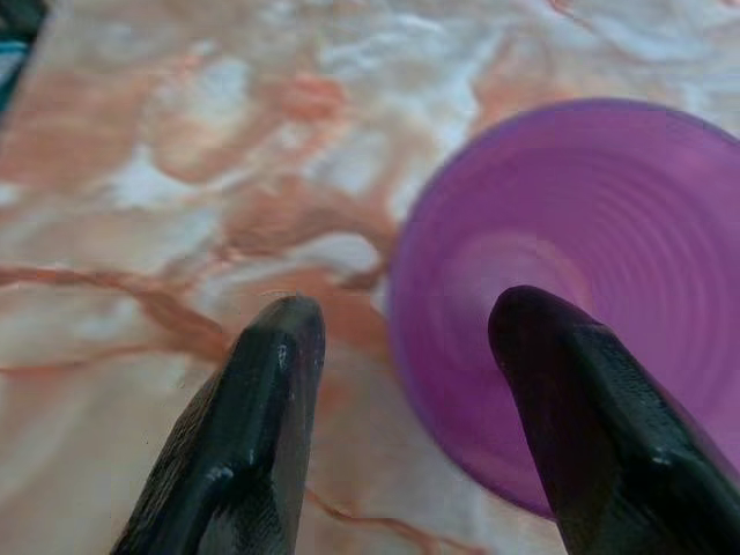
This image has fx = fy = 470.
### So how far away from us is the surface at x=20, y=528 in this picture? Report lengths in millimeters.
about 135 millimeters

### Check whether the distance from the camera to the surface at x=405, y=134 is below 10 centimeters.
no

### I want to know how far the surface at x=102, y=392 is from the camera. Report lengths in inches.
about 6 inches

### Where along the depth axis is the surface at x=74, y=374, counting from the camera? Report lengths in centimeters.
about 16 centimeters

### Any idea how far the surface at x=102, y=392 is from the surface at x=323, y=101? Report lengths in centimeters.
about 16 centimeters

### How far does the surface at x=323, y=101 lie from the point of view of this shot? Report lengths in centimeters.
about 23 centimeters

